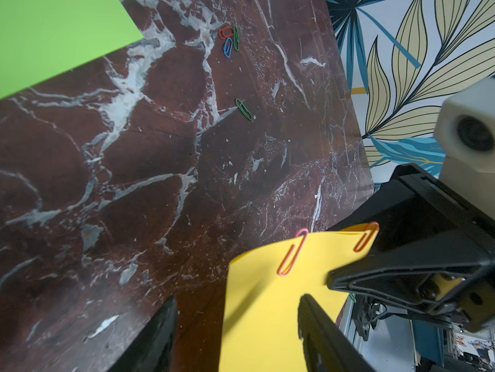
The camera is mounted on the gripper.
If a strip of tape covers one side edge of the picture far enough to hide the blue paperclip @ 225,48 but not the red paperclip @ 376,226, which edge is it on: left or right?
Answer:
Left
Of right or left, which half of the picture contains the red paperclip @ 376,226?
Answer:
Right
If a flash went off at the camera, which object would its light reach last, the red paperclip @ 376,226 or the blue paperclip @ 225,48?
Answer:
The blue paperclip
